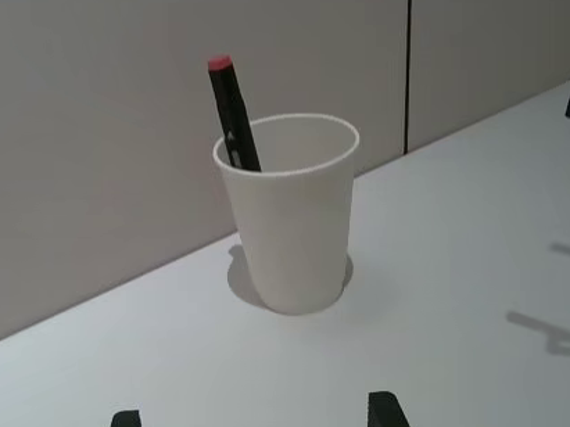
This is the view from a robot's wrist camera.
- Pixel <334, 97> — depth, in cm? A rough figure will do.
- About 48 cm.
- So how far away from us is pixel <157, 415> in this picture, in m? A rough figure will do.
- About 0.31 m.
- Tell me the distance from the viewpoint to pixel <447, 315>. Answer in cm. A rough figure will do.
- About 37 cm.
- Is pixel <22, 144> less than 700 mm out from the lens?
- Yes.
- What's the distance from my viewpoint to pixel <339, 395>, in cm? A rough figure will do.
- About 32 cm.
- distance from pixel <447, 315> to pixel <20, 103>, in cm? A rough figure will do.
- About 30 cm.
